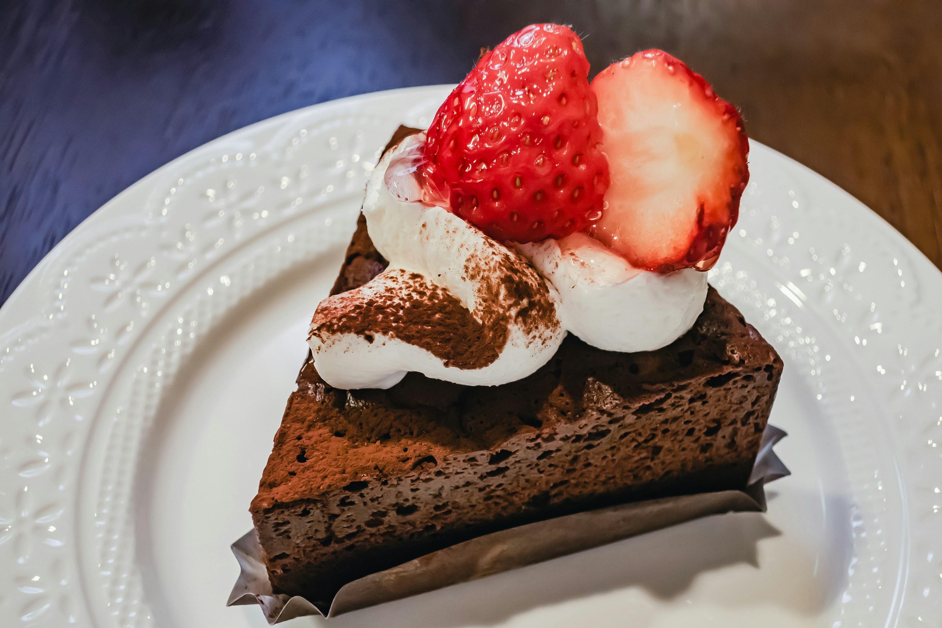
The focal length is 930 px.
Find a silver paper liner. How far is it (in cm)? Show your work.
Position in the image: (505, 546)
Edge pixels: (226, 603), (788, 475)
Size in the image = √((788 − 226)² + (603 − 475)²) = 576 px
True size ≈ 9.9 cm
Distance = focal length × true size ÷ size in the image = 930 × 9.9 ÷ 576 = 16.0 cm
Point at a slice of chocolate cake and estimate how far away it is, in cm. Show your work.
Position in the image: (504, 445)
Edge pixels: (252, 505), (775, 381)
Size in the image = √((775 − 252)² + (505 − 381)²) = 537 px
True size ≈ 8.9 cm
Distance = focal length × true size ÷ size in the image = 930 × 8.9 ÷ 537 = 15.4 cm
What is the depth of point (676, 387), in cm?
15.1
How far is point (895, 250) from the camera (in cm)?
19.2
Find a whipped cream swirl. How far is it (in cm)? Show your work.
Position in the image: (483, 297)
Edge pixels: (328, 297), (704, 300)
Size in the image = √((704 − 328)² + (300 − 297)²) = 376 px
True size ≈ 5.9 cm
Distance = focal length × true size ÷ size in the image = 930 × 5.9 ÷ 376 = 14.6 cm
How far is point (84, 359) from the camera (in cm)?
18.1
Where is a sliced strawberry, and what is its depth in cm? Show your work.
Position in the image: (669, 163)
Edge pixels: (654, 50), (680, 267)
Size in the image = √((680 − 654)² + (267 − 50)²) = 219 px
True size ≈ 3.3 cm
Distance = focal length × true size ÷ size in the image = 930 × 3.3 ÷ 219 = 14.0 cm
